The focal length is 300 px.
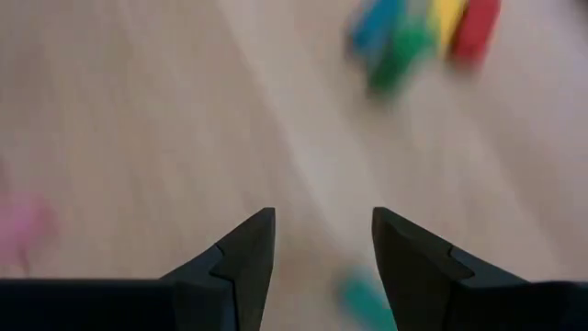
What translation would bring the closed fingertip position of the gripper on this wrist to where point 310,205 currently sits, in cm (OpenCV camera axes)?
(-0.2, 0.9, 10.3)

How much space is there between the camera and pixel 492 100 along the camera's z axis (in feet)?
0.790

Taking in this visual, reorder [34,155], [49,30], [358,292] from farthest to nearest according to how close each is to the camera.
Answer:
[49,30]
[34,155]
[358,292]

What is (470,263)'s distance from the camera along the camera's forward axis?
0.212 ft

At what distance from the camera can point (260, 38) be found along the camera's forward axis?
245 mm

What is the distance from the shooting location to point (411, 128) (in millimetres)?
231

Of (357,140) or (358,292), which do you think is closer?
(358,292)

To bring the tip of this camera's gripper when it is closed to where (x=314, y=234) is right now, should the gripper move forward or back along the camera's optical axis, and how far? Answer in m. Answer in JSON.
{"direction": "forward", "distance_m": 0.098}

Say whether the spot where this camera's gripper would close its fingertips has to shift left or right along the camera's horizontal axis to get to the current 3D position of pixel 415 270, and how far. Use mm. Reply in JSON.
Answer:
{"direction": "right", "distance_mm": 19}

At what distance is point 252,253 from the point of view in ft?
0.236

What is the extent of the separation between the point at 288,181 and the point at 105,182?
0.425 feet

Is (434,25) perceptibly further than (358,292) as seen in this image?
Yes

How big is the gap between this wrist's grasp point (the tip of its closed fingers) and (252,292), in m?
0.044

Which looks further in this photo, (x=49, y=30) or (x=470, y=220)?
(x=49, y=30)

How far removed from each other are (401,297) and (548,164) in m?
0.224

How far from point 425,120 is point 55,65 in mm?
292

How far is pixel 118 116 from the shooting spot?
0.729ft

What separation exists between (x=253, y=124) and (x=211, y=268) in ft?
0.565

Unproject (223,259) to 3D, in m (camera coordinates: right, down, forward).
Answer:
(-0.017, 0.021, 0.067)

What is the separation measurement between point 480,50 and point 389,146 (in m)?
0.108

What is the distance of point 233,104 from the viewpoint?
0.229 meters

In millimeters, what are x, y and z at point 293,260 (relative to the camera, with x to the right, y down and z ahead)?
(-3, 64, 202)

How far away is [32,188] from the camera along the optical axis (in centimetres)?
20.6

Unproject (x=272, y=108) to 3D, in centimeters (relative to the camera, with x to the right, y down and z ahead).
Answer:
(-1.9, -4.4, 23.0)

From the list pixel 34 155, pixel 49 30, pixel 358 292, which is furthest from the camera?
pixel 49 30

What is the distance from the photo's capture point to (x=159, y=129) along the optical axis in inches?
8.71

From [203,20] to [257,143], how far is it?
4.63 inches
